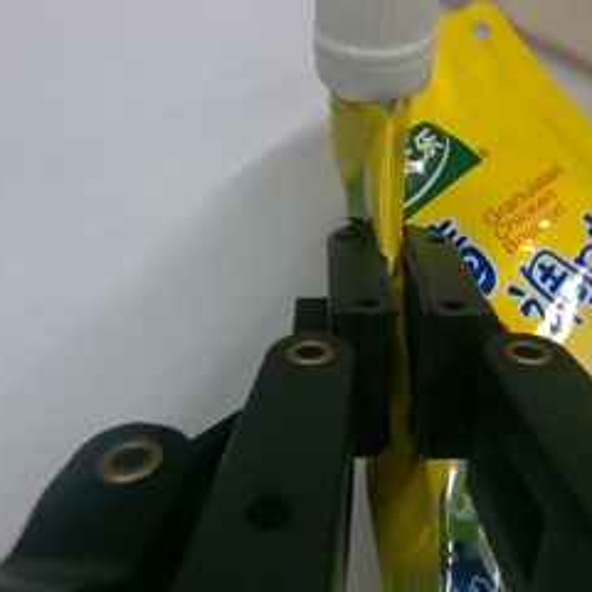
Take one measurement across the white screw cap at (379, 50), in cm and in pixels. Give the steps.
Actual size ~ 1.9 cm
Edge pixels: (316, 50), (432, 50)
Size in pixels = 432 - 316 = 116 px
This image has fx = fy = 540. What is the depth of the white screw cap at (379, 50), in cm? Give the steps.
Depth = focal length * actual size / size in pixels = 540 * 1.9 / 116 = 8.8 cm
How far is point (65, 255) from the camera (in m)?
0.15
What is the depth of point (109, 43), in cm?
20.7
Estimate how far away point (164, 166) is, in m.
0.17
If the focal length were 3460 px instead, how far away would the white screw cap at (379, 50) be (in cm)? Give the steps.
Depth = focal length * actual size / size in pixels = 3460 * 1.9 / 116 = 56.7 cm
